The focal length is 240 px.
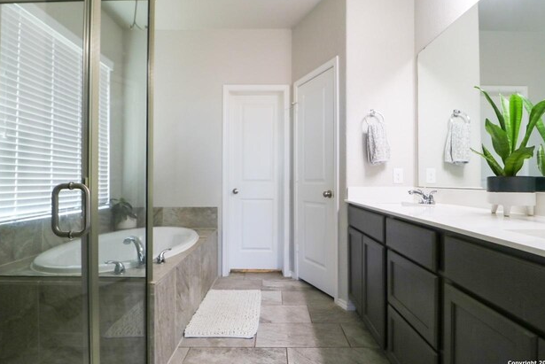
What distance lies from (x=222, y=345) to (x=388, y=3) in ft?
9.32

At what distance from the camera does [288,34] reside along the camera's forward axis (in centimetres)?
270

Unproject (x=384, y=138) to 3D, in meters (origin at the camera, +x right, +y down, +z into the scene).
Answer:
(0.87, -0.34, 1.91)

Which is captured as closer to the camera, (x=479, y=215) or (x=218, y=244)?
(x=479, y=215)

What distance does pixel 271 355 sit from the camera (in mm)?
1405

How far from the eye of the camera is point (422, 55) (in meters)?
1.95

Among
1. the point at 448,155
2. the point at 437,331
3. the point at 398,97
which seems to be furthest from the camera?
the point at 398,97

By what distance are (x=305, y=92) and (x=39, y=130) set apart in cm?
205

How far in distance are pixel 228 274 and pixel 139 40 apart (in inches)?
87.8

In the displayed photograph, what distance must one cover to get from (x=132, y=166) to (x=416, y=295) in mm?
1487

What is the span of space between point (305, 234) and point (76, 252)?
6.16 feet

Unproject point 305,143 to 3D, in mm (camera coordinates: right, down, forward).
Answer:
(329, -380, 2442)

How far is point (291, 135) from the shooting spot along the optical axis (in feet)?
8.78

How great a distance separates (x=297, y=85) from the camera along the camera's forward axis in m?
2.57

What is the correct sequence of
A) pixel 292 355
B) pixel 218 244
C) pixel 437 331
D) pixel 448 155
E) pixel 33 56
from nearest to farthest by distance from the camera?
pixel 437 331 → pixel 33 56 → pixel 292 355 → pixel 448 155 → pixel 218 244

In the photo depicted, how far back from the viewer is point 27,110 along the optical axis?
111 cm

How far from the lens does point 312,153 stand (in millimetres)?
2345

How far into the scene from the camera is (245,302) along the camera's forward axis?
2.01 meters

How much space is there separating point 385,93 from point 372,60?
0.29 metres

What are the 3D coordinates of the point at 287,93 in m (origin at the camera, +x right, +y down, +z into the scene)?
(0.17, -0.97, 2.68)

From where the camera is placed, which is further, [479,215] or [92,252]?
[479,215]

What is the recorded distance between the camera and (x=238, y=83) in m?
2.71
